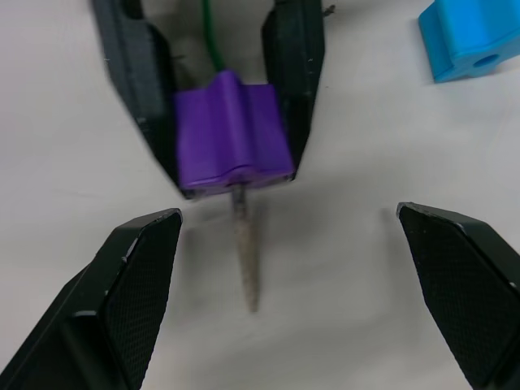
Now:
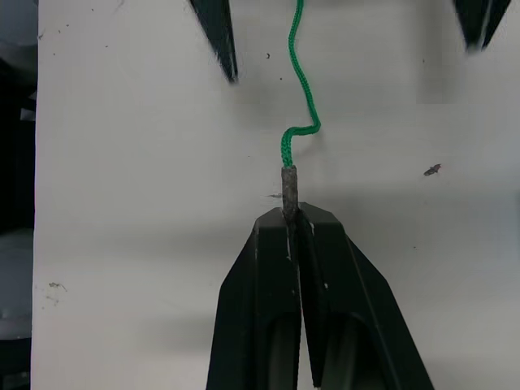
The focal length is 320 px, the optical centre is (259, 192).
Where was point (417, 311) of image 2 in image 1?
[344, 151]
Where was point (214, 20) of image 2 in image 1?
moved
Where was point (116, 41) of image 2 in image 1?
out of view
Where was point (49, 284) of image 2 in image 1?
out of view
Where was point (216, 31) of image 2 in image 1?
moved
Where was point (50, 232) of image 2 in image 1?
out of view
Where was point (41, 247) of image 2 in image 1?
out of view
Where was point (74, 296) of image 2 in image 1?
out of view
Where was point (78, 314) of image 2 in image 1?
out of view
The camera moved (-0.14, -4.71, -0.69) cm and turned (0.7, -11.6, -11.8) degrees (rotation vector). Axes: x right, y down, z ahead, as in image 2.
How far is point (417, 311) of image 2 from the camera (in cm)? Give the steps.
Same point in image 1: (344, 151)
Lens distortion: small
Corrected for the turn = (344, 151) rotated by (-0.7, 11.6, 11.8) degrees = (425, 178)
Disparity in y = 178 - 311 = -133 px
Pixels from centre = 178 - 192 = -14 px
Depth = (focal length · move down - pixels from centre · move ahead) / disparity = (320 · (-4.71) - (-14) · (-0.69)) / (-133) = (-1507.2 - 9.66) / (-133) = -1516.86 / (-133) = 11.4 cm
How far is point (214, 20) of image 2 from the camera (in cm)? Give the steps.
Same point in image 1: it moved, so can't triangulate
Depth by eye ≈ 9.0 cm
